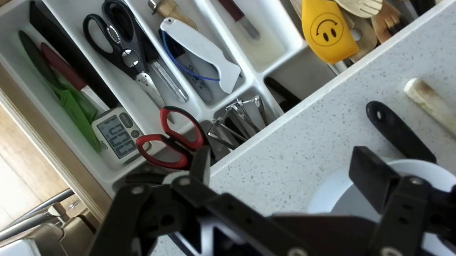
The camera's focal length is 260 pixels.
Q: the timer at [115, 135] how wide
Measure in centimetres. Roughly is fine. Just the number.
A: 6
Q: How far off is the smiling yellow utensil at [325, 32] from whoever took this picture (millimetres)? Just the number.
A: 397
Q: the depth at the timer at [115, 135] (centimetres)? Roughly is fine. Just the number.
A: 41
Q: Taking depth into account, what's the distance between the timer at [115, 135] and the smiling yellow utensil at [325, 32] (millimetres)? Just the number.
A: 361
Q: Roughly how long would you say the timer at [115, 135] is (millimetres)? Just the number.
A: 87
